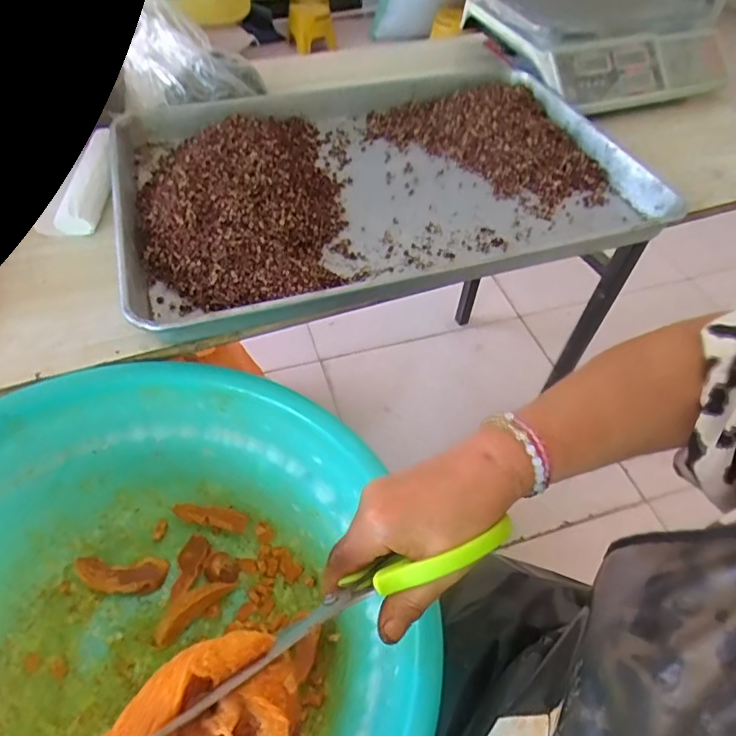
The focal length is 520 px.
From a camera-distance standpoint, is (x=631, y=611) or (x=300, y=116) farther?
(x=300, y=116)

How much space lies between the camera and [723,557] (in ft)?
0.852

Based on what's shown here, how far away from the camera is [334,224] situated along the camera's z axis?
0.610 metres

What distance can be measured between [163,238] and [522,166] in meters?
0.450

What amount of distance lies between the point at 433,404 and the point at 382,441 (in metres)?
0.162

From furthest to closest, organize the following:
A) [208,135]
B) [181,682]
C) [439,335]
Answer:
[439,335] → [208,135] → [181,682]

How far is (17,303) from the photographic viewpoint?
1.660ft

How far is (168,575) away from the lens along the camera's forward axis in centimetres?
52.8

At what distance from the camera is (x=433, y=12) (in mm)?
2252

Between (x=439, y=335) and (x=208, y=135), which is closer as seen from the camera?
(x=208, y=135)

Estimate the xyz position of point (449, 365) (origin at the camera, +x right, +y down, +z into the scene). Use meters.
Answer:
(0.220, -0.008, 1.414)

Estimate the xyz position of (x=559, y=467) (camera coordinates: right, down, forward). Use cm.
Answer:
(12.4, 6.4, 33.7)

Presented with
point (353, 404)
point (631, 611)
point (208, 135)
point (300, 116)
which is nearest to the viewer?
point (631, 611)

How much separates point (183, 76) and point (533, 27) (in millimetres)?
489

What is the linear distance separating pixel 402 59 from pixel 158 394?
26.03 inches

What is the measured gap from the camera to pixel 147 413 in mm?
500

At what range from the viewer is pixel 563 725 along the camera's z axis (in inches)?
10.28

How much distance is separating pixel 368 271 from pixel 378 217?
0.325 feet

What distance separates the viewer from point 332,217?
0.616m

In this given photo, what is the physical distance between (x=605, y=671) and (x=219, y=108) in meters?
0.722

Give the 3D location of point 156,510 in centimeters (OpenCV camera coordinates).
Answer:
(-22.5, 15.2, 55.7)

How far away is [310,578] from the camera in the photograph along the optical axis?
54.1 cm

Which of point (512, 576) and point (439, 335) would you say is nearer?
point (512, 576)
